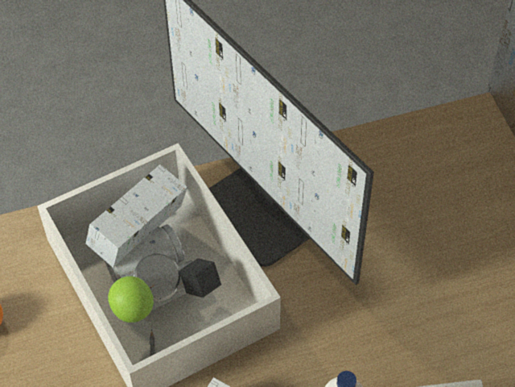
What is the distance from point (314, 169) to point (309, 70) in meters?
1.703

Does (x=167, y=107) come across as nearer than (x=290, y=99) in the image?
No

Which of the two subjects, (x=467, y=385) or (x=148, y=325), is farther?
(x=148, y=325)

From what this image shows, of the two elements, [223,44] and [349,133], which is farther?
[349,133]

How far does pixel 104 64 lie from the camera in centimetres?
358.2

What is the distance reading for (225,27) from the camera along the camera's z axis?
12.050ft

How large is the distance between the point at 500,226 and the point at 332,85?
1405mm

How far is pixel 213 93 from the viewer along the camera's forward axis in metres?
2.083

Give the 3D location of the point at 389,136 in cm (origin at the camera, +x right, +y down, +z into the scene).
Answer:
(28.0, -12.0, 233.2)

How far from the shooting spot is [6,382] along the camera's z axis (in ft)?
6.615

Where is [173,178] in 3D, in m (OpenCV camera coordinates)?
(-0.160, -0.028, 2.101)

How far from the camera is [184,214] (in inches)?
87.42

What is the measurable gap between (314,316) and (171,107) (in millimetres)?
1524

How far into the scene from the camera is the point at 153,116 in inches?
136.14

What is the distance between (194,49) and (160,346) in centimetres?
55.3

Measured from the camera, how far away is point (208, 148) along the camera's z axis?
3.384m

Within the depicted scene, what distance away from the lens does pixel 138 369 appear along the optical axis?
189.8cm
